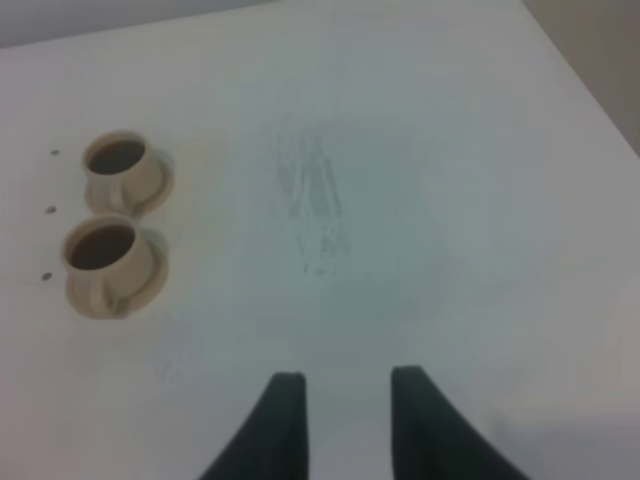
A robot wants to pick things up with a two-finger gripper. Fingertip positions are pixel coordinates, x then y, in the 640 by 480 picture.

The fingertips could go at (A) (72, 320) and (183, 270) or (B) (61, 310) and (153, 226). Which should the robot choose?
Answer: B

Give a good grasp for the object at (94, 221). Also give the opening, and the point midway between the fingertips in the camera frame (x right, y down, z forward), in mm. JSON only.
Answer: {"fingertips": [[58, 293], [162, 239]], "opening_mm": 78, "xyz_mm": [-150, 17, 438]}

